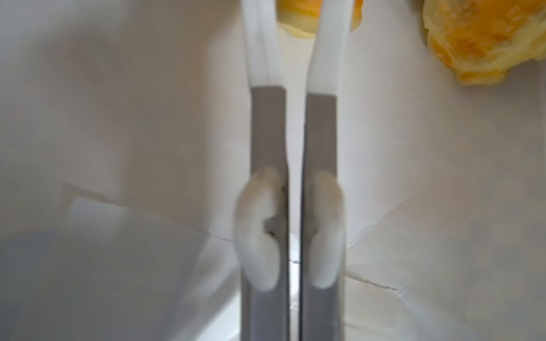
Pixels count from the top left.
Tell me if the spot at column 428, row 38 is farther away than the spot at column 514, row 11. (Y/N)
Y
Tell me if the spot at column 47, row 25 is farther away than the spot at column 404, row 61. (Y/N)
N
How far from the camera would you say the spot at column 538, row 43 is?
6.0 inches
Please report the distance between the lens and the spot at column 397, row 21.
7.0 inches
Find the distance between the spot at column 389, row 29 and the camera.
7.0 inches
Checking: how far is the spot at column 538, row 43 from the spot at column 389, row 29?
2.8 inches
